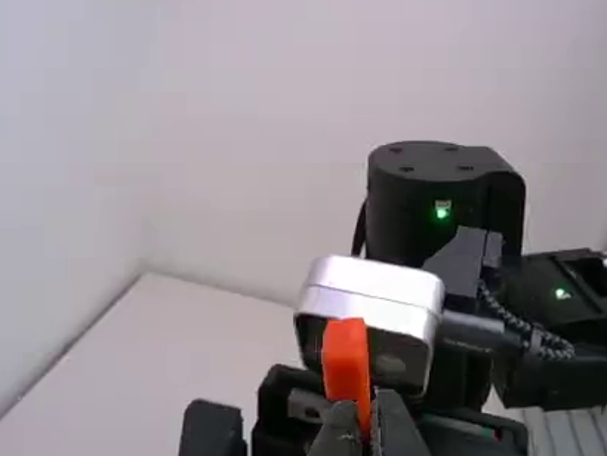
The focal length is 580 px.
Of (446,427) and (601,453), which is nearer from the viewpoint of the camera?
(446,427)

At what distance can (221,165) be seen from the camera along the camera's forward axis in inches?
38.74

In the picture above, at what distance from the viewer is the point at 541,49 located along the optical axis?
802mm

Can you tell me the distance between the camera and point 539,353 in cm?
25.6

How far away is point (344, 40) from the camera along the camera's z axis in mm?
861

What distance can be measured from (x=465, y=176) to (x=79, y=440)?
0.642m

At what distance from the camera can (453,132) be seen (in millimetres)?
877

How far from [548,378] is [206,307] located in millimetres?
804

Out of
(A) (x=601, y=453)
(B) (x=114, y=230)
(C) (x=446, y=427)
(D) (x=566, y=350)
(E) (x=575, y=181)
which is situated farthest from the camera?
(B) (x=114, y=230)

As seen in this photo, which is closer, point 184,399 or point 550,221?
point 184,399

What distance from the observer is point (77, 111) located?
775 mm

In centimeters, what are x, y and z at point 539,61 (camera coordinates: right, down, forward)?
(34.5, -24.4, 80.9)

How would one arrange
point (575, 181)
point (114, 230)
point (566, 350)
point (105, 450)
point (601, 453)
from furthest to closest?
point (114, 230), point (575, 181), point (601, 453), point (105, 450), point (566, 350)

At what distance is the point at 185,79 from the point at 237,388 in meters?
0.484

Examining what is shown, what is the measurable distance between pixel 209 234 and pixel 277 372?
82.8 cm

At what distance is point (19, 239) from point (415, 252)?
1.968ft

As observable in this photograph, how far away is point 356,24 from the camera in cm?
84.8

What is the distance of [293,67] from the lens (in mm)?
894

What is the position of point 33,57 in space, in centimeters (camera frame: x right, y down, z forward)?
(-29.7, -19.0, 66.6)

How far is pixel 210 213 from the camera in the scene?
1.023 metres

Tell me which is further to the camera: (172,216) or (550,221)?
(172,216)

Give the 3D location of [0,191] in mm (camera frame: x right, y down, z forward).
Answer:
(-329, -40, 665)

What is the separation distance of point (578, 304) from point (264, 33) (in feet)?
2.359
